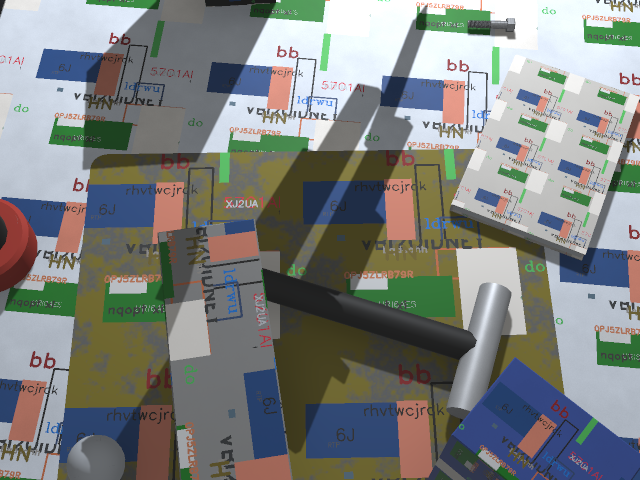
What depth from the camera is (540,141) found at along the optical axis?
2.682 ft

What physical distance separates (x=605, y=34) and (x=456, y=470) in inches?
19.76

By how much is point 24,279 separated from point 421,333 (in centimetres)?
33.8

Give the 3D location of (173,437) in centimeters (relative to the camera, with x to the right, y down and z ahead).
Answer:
(-11.5, 15.5, 71.2)

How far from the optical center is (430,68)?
86.8 centimetres

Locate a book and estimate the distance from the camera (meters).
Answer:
[546,156], 0.810 meters

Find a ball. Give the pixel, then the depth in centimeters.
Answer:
(96,459), 66.2 centimeters

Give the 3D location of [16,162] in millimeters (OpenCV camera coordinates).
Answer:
(-275, -70, 821)

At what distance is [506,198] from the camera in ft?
2.597

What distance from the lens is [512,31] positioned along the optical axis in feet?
2.896

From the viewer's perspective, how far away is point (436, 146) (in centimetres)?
83.0

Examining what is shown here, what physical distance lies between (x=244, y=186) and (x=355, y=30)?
20.3 centimetres

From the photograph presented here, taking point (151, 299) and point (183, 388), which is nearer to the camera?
point (183, 388)

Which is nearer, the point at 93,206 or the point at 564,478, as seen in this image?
the point at 564,478

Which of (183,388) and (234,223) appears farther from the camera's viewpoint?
(234,223)

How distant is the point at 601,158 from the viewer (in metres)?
0.810

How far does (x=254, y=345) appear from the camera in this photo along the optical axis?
512 millimetres

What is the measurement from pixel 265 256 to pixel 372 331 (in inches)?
4.60

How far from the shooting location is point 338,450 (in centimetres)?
70.7
